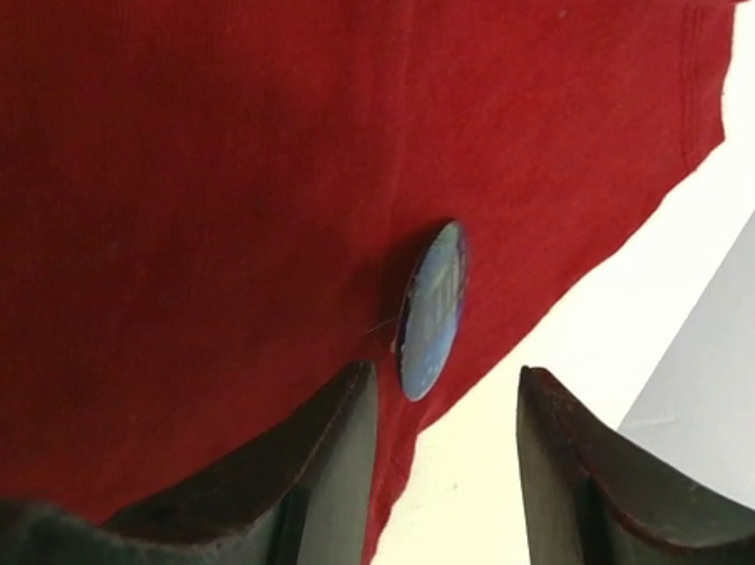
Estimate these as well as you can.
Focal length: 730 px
With the camera unmoved, the horizontal direction the dark-red soft-cloth short-sleeved garment at pixel (146, 96) must move in to be centred is right.
The photo shows the small blue oval disc at pixel (431, 313), relative to the dark-red soft-cloth short-sleeved garment at pixel (146, 96), on the right.
Pushing the dark-red soft-cloth short-sleeved garment at pixel (146, 96) to the small blue oval disc at pixel (431, 313) moves it, in depth from the camera, farther
In image terms, the vertical direction the dark-red soft-cloth short-sleeved garment at pixel (146, 96) must move to reach the small blue oval disc at pixel (431, 313) is down.
